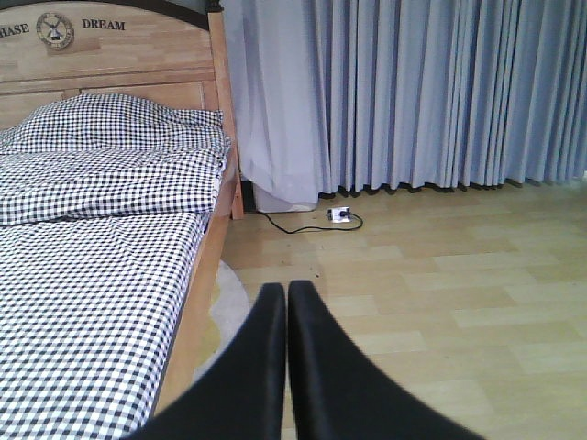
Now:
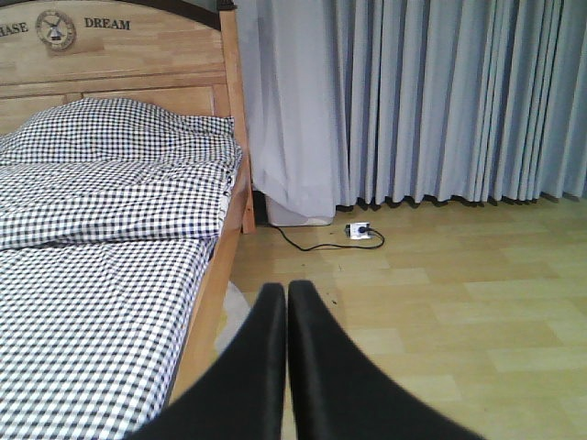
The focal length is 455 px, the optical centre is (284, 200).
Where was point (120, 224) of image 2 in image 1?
[126, 199]
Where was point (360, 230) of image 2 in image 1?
[341, 214]
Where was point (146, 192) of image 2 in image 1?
[147, 173]
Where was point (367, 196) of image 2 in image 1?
[347, 184]
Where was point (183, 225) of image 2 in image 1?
[182, 201]
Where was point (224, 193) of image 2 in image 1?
[216, 176]
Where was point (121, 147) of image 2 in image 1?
[119, 137]
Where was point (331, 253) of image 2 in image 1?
[314, 235]
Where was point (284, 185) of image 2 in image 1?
[270, 174]
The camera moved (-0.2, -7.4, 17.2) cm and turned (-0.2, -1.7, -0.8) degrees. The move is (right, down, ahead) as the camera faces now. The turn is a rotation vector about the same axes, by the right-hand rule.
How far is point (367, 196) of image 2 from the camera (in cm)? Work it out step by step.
In image 1: (347, 184)
Lens distortion: small
Without the rotation = (347, 184) rotated by (0.2, 1.7, 0.8) degrees = (361, 183)
Parallax in y = 183 - 196 = -13 px
Pixels from centre = 183 - 200 = -17 px
Depth = (focal length · move down - pixels from centre · move ahead) / parallax = (455 · (-7.4) - (-17) · 17.2) / (-13) = (-3367 - (-292.4)) / (-13) = -3074.6 / (-13) = 236.5 cm
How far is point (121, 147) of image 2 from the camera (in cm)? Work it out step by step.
In image 1: (119, 137)
Lens distortion: small
Without the rotation = (119, 137) rotated by (0.2, 1.7, 0.8) degrees = (135, 134)
Parallax in x = 135 - 121 = 14 px
Pixels from centre = 135 - 284 = -149 px
Depth = (focal length · move right - pixels from centre · move ahead) / parallax = (455 · (-0.2) - (-149) · 17.2) / 14 = (-91 - (-2562.8)) / 14 = 2471.8 / 14 = 176.6 cm
